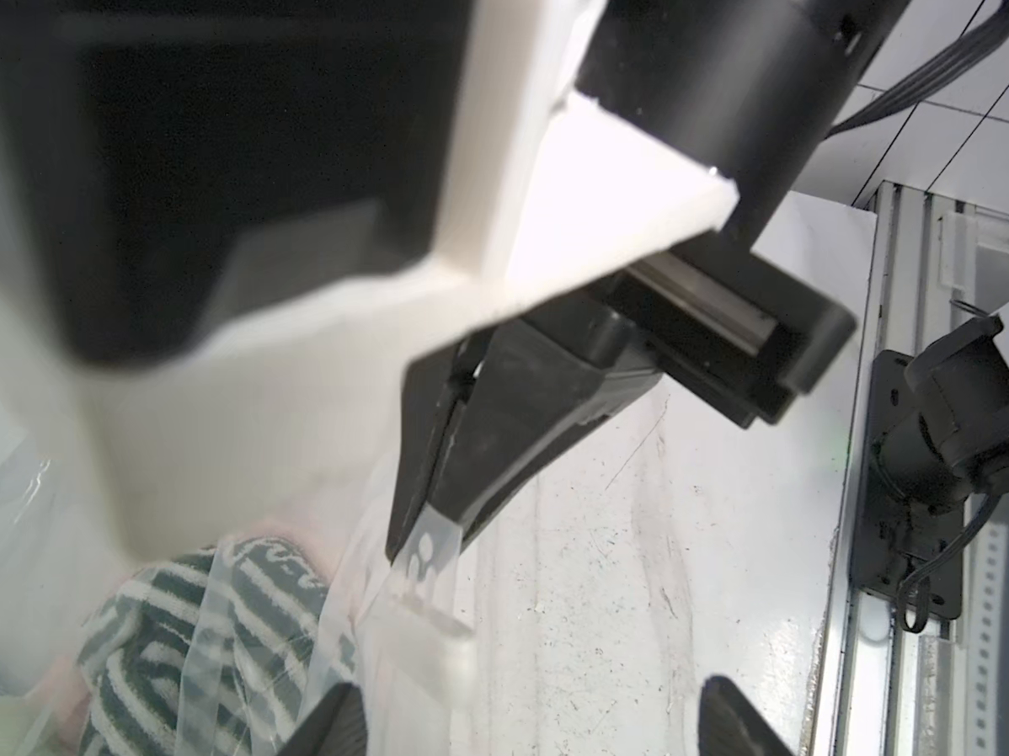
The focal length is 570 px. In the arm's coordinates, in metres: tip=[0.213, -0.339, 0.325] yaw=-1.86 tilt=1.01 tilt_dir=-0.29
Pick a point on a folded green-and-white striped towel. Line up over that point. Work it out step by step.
Folded green-and-white striped towel: pixel (196, 626)
Spot straight below the gripper: (505, 731)
Offset right in the picture ≈ -0.206 m
Offset up in the picture ≈ 0.058 m
Picture right, in the arm's axes = (cos(yaw), sin(yaw)) = (cos(-1.86), sin(-1.86)) = (-0.285, -0.958)
Picture up, in the arm's axes = (-sin(yaw), cos(yaw)) = (0.958, -0.285)
Move = offset right · picture right + offset up · picture up = -0.206 · (-0.285, -0.958) + 0.058 · (0.958, -0.285) = (0.114, 0.181) m
New position = tip + move = (0.213, -0.339) + (0.114, 0.181) = (0.327, -0.158) m
Distance to move = √(0.114² + 0.181²) = 0.214 m
Lined up to begin with (within 0.02 m)? 0.214 ≥ 0.02, so no
